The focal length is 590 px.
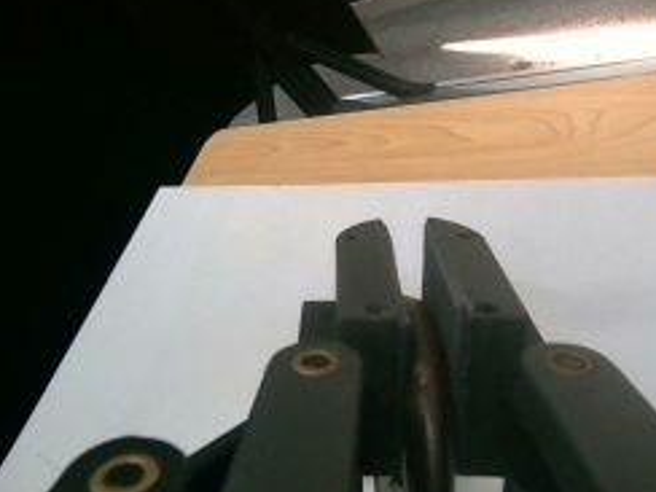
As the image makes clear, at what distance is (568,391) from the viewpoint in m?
0.065

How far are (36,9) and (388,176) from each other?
1019 millimetres

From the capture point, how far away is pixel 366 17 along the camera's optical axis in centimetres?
195.4

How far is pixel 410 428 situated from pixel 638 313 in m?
0.262

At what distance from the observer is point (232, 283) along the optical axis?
0.511m

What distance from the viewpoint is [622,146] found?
375 millimetres

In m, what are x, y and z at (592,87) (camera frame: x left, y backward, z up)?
(-0.192, -0.414, 0.115)

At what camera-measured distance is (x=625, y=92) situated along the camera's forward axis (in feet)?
1.292

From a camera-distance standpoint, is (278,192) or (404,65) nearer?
(278,192)

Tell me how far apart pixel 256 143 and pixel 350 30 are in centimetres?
95.5

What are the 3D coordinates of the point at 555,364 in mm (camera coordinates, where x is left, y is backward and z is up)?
(-28, -70, -14)

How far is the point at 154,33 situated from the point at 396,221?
45.68 inches

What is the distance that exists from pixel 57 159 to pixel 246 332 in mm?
912

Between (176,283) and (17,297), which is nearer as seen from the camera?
(176,283)

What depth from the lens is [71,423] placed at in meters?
0.545

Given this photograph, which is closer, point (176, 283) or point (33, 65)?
point (176, 283)

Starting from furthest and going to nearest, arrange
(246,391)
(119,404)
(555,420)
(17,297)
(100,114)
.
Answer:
(100,114)
(17,297)
(119,404)
(246,391)
(555,420)

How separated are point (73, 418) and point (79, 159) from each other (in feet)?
2.685

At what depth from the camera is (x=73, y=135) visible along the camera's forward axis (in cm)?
122.8

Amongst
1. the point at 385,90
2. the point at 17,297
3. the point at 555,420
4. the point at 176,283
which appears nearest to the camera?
the point at 555,420

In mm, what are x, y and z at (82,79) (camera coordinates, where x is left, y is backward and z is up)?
(517, -1245, 352)

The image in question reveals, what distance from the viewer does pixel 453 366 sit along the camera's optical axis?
0.083 m

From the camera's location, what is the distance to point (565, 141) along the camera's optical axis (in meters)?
0.404
